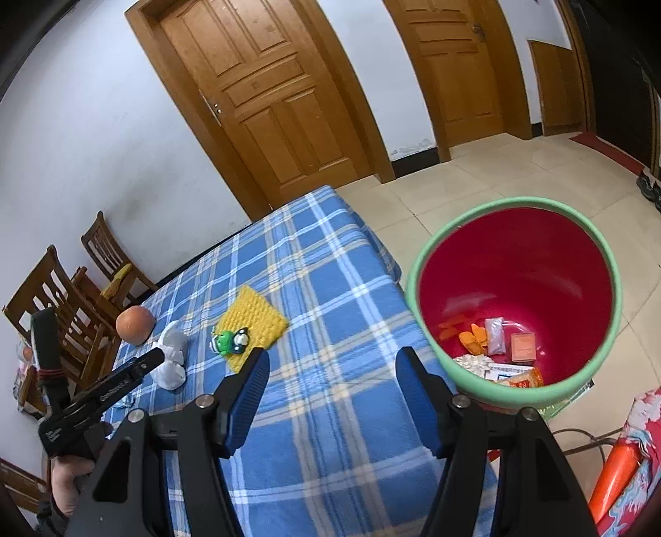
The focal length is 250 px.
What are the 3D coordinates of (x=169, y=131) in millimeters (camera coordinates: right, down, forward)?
(-953, -915, 1054)

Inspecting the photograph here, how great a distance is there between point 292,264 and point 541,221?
1.056 ft

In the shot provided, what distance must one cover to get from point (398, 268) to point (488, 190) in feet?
3.277

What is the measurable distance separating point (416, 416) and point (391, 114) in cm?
159.9

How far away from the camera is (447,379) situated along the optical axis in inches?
5.96

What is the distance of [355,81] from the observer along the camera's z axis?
1.062 meters

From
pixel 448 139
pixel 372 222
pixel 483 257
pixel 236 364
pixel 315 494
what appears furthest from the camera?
pixel 448 139

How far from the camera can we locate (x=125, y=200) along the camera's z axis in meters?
1.234

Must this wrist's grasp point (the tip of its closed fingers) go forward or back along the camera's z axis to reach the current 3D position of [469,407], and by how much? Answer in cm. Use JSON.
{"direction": "back", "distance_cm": 6.1}

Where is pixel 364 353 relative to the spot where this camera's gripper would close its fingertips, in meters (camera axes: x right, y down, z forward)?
(0.024, 0.015, 0.061)

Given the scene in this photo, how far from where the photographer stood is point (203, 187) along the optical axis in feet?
4.450

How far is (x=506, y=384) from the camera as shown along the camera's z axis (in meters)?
0.285

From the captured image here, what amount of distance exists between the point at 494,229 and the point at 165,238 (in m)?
1.883

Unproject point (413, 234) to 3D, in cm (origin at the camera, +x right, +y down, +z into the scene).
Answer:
(37.9, -24.6, 111.7)

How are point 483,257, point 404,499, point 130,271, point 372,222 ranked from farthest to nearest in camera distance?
point 130,271 > point 372,222 > point 483,257 > point 404,499

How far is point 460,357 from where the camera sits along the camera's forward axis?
34.9cm

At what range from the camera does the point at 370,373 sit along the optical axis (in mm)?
177

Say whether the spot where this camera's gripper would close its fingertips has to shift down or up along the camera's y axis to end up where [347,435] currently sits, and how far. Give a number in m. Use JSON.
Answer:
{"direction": "down", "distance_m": 0.065}

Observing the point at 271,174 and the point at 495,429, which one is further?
the point at 271,174

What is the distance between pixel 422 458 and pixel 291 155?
1.759 metres

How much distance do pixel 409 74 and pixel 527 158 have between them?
3.120 ft

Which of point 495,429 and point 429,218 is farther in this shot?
point 429,218

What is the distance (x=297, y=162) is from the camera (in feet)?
5.182

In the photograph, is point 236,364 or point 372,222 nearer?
point 236,364

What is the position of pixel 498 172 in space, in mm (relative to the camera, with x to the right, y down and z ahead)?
(1012, -699, 1178)

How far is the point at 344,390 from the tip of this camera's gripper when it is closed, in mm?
62

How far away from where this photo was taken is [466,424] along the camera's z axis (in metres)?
0.061
